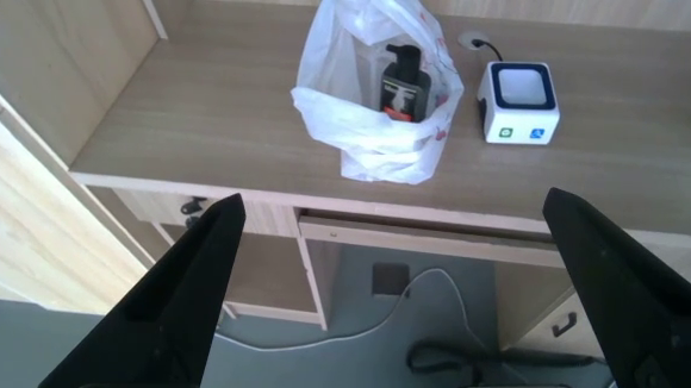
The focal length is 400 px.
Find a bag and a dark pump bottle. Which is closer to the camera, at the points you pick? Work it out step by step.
Bag: at (392, 149), depth ≈ 47.2 cm
Dark pump bottle: at (405, 85), depth ≈ 51.9 cm
Compare the depths: 47.2 < 51.9
Closer: bag
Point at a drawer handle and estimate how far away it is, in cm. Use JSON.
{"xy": [559, 331], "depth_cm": 85.0}
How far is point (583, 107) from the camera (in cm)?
64.0
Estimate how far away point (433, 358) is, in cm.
111.5
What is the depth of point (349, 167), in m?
0.538
